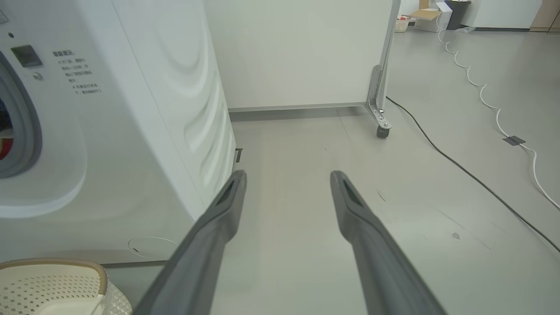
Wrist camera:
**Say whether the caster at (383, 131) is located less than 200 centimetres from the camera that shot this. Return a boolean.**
True

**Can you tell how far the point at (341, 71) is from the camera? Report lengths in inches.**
33.0 inches

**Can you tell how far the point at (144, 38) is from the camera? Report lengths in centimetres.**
27.1 centimetres

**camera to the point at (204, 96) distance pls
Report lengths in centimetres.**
51.1 centimetres

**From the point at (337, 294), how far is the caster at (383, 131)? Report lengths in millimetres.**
634 millimetres

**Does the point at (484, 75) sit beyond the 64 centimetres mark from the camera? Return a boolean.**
True

